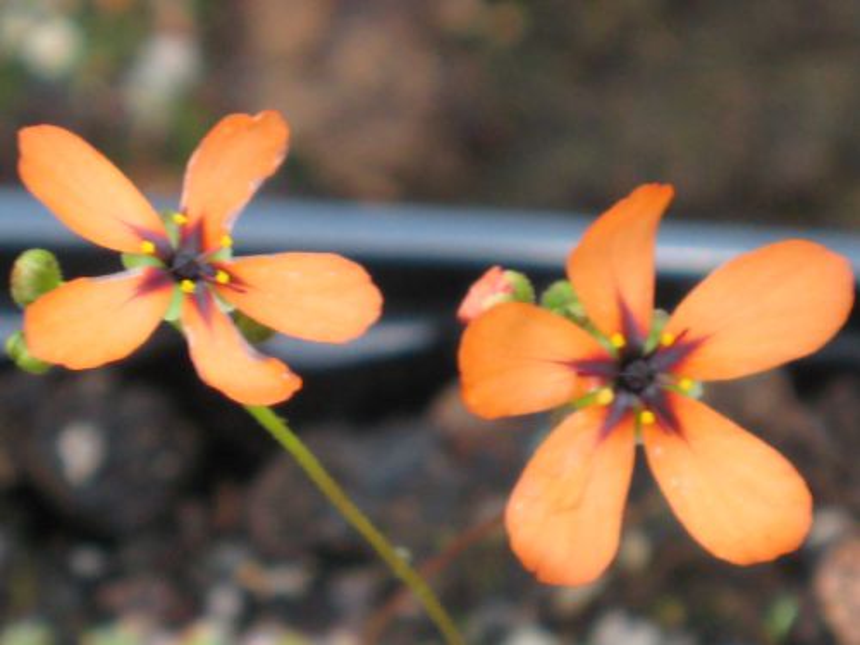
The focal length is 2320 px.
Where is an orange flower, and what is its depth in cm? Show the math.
Location: (652, 394)
Opposite edges: (511, 542), (804, 243)
Size in pixels = √((804 - 511)² + (542 - 243)²) = 419 px
Actual size ≈ 2.1 cm
Depth = focal length · actual size / size in pixels = 2320 · 2.1 / 419 = 11.6 cm
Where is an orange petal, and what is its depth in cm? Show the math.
Location: (764, 310)
Opposite edges: (673, 370), (850, 269)
Size in pixels = √((850 - 673)² + (370 - 269)²) = 204 px
Actual size ≈ 1.0 cm
Depth = focal length · actual size / size in pixels = 2320 · 1.0 / 204 = 11.4 cm
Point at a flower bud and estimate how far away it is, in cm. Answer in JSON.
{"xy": [494, 293], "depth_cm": 11.6}
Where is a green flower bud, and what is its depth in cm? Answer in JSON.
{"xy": [35, 276], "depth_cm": 11.7}
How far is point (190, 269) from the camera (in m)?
0.12
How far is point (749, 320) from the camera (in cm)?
11.7
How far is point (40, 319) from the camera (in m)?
0.11
